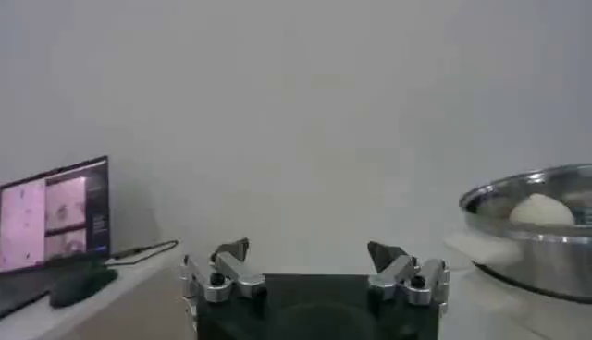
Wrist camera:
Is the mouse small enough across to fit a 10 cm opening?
yes
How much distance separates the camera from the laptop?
That's 77.0 cm.
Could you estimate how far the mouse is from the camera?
Somewhere near 47.6 cm.
